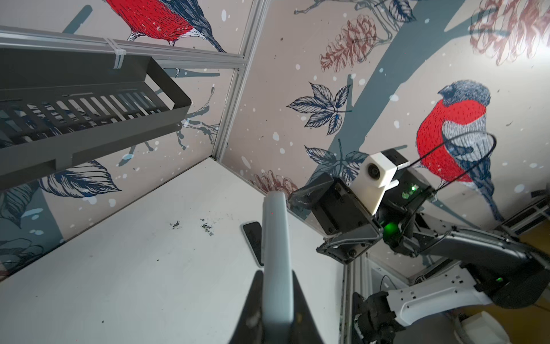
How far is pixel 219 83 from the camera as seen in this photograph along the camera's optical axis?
2.272ft

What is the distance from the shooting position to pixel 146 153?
569 mm

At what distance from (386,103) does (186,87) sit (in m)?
0.605

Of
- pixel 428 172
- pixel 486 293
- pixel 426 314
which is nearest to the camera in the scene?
pixel 486 293

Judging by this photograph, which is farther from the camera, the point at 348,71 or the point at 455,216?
the point at 455,216

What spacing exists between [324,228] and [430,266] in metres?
0.762

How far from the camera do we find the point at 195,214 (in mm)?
643

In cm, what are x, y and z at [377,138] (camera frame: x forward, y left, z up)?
(64.0, -34.1, 9.1)

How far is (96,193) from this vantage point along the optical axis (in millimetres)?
485

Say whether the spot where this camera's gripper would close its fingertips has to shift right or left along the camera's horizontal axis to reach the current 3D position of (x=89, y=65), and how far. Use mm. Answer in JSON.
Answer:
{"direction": "left", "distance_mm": 281}

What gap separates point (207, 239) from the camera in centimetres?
59.8

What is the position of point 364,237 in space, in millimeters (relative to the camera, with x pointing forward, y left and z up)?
(243, -114, -82)

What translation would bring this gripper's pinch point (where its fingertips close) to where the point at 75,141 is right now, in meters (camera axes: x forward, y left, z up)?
(0.127, 0.227, 0.079)

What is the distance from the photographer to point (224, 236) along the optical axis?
2.066 feet

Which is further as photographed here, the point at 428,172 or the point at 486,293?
the point at 428,172

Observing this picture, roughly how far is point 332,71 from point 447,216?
1.995 ft

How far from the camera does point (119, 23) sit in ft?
1.145

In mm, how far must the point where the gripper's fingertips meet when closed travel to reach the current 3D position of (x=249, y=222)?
641

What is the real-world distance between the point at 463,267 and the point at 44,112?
2.589ft

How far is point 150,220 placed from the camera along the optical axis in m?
0.566

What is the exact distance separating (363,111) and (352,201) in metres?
0.446

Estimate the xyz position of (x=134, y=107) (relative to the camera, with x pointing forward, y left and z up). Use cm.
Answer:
(34.8, 25.2, 10.2)

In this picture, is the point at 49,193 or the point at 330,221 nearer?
the point at 330,221

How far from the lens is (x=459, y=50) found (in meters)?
0.486

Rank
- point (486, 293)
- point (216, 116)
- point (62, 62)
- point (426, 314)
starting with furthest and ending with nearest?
point (216, 116) > point (426, 314) > point (486, 293) > point (62, 62)

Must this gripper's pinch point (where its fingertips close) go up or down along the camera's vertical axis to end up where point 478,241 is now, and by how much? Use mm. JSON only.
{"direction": "down", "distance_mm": 72}

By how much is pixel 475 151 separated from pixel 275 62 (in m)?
0.664
